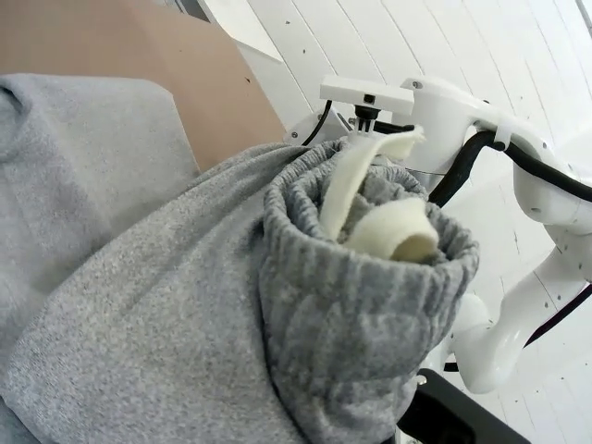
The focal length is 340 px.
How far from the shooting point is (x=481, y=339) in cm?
55.5

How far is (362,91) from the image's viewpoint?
25.8cm

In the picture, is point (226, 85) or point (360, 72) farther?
point (360, 72)

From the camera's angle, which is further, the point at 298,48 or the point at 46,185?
the point at 298,48

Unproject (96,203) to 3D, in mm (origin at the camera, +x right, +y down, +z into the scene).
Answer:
(-126, -14, 187)

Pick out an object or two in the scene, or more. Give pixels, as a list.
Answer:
- bunched waistband (370, 277)

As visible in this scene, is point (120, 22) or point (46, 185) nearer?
point (46, 185)

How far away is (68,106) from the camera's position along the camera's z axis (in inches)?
7.36

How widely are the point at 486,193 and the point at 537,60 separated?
0.766 metres

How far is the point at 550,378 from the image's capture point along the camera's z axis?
1700 millimetres

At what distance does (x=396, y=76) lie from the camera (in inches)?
55.40

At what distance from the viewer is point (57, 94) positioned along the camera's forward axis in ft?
0.589

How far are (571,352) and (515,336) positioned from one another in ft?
6.422

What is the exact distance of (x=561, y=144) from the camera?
1.300 meters

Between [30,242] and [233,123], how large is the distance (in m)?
0.352

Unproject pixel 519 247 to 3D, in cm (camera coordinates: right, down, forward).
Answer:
(122.3, 11.6, 153.4)

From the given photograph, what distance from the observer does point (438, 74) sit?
4.514 feet

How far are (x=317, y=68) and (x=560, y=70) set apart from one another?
127.2 cm
